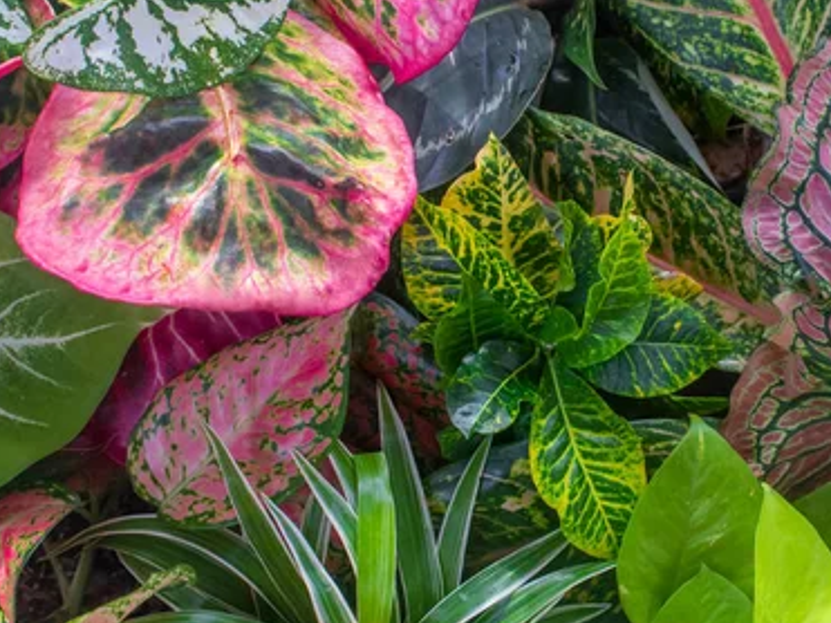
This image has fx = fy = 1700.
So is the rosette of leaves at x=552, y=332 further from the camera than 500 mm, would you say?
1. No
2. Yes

2

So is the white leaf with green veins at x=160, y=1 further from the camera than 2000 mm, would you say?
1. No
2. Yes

1

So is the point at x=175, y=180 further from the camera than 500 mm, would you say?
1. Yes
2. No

1

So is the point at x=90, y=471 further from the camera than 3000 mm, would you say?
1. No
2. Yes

1

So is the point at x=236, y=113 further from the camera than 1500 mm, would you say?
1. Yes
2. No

2

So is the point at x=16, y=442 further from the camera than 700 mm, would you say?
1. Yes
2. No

1

